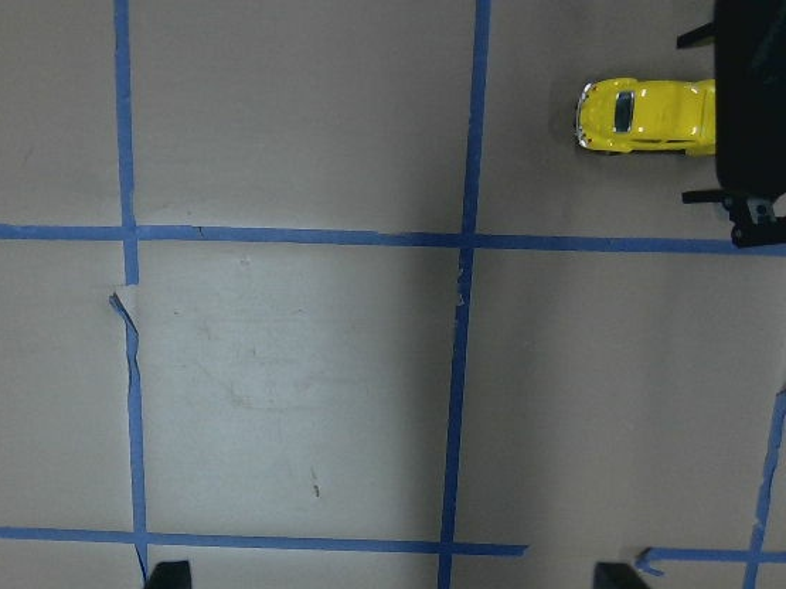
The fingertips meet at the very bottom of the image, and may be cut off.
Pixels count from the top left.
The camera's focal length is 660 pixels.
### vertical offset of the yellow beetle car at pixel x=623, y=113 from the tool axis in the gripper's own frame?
up: 17.3 centimetres

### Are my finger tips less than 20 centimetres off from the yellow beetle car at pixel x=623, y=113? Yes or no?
no

